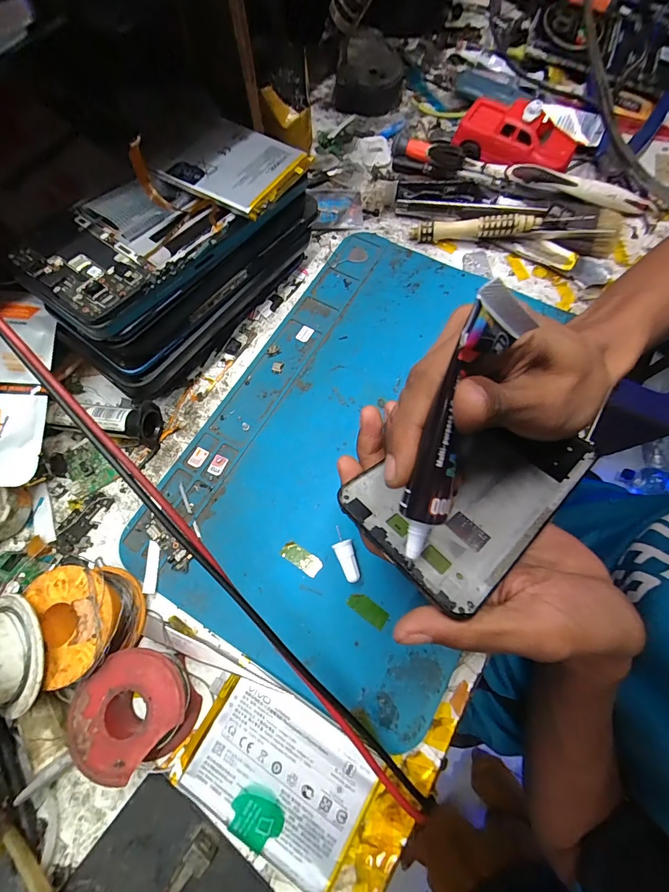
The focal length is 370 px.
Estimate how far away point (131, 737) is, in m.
0.166
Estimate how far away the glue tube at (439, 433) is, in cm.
13.0
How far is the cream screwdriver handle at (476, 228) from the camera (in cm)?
28.0
